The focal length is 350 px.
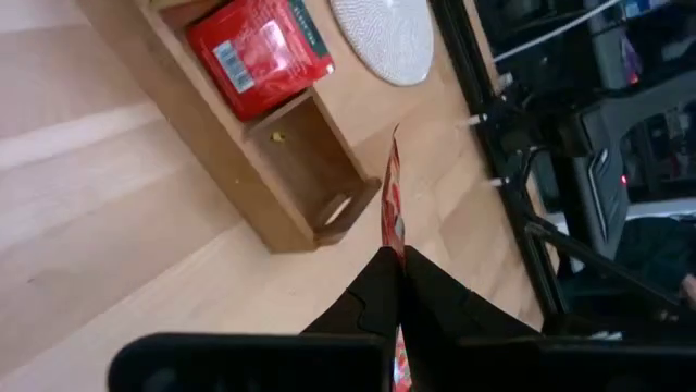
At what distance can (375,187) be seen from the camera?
25.8 centimetres

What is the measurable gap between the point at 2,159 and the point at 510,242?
0.607 meters

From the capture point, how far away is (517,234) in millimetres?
596

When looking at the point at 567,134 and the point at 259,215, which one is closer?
the point at 259,215

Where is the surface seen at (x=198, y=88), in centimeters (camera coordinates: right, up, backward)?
(-8.2, 5.9, -18.7)

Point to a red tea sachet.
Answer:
(393, 207)

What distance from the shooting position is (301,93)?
239 mm

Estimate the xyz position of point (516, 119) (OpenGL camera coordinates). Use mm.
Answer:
(247, 120, -524)

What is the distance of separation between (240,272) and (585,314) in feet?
2.137

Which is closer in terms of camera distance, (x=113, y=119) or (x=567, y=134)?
(x=113, y=119)

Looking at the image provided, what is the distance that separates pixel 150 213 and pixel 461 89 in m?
0.465

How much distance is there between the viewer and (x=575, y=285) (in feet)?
2.243

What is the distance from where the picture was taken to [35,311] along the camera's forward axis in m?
0.162

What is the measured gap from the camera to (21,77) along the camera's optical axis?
170 millimetres

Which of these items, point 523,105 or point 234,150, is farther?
point 523,105

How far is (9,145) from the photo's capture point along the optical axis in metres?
0.164

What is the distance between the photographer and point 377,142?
368 mm

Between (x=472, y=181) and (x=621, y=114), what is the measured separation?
20.0 cm
